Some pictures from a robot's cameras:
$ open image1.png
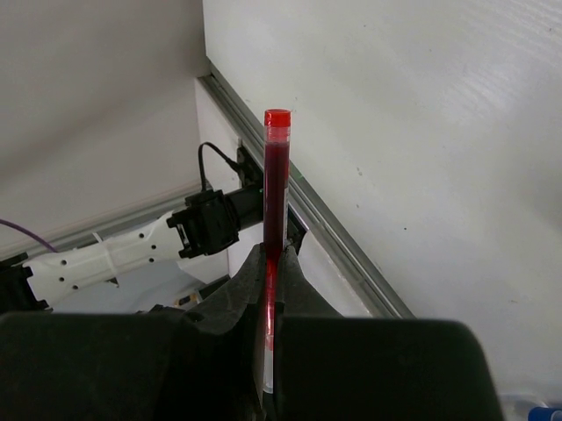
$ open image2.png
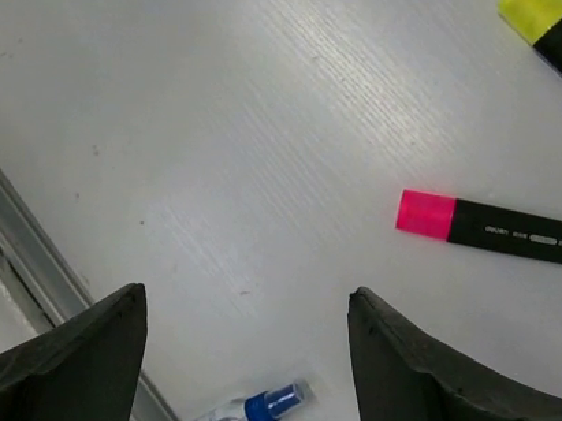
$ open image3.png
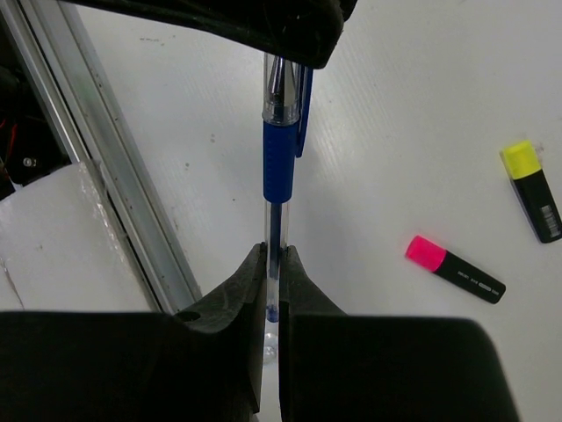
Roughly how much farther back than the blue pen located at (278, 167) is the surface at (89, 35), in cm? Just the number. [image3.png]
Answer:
26.9
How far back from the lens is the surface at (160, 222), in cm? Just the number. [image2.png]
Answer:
40.4
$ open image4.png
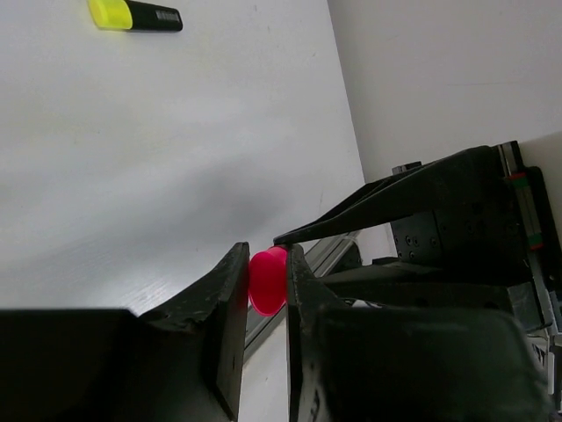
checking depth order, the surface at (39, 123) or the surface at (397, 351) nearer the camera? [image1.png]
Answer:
surface at (397, 351)
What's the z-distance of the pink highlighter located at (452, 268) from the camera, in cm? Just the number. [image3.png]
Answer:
34.6
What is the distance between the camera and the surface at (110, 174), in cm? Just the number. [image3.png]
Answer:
39.0
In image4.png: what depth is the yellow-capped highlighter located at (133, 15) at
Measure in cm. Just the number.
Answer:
33.8
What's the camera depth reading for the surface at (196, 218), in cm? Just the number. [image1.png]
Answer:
46.8
